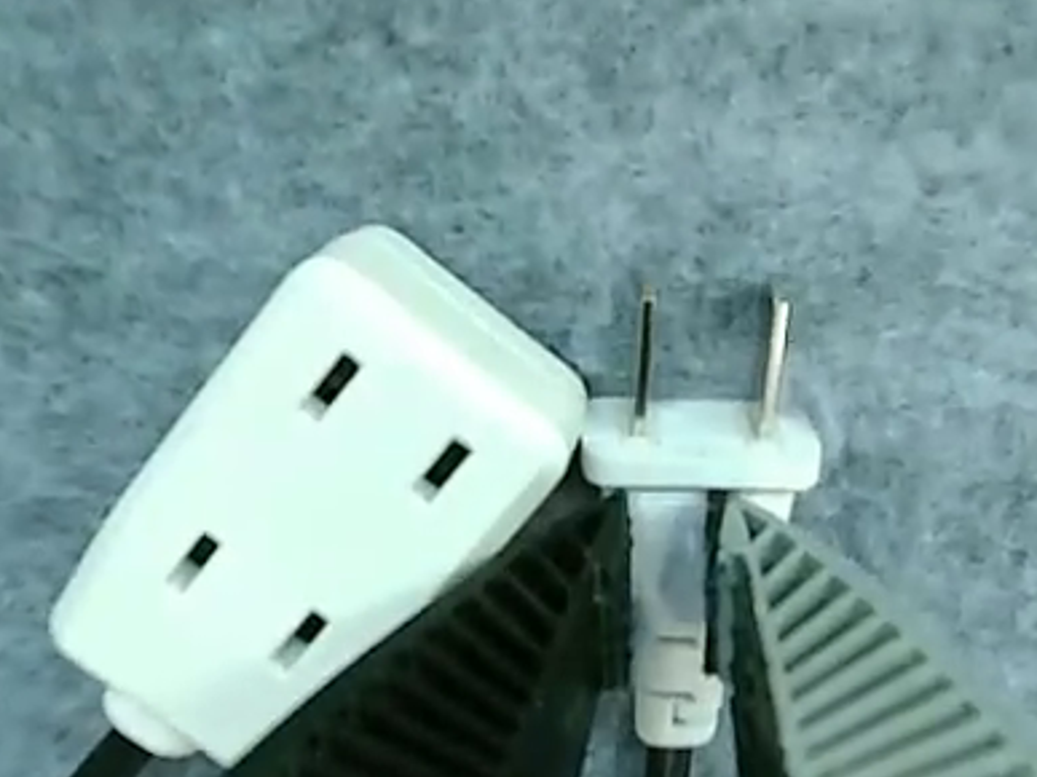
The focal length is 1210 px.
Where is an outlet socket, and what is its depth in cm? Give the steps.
Position in the image: (314, 486)
Opposite edges: (135, 741), (483, 302)
Span in pixels = sqrt((483 - 135)**2 + (741 - 302)**2) = 560 px
Physical span ~ 5.4 cm
Distance = focal length * physical span / span in pixels = 1210 * 5.4 / 560 = 11.7 cm
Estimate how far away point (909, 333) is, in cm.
12.2
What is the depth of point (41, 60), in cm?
10.9
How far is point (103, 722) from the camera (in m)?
0.130
